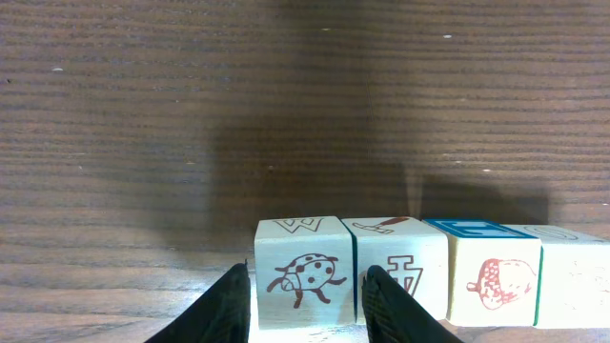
I'd like the distance from the camera to the surface at (55, 144). In m, please. Just the number. 0.115
Need depth of the surface at (530, 50) from the camera. In m, please. Just the number. 0.130
The surface at (408, 48) or the surface at (522, 290): which one is farther away from the camera? surface at (408, 48)
From this vantage point, how far off is the surface at (368, 91)? In m, please. Just the number. 0.124
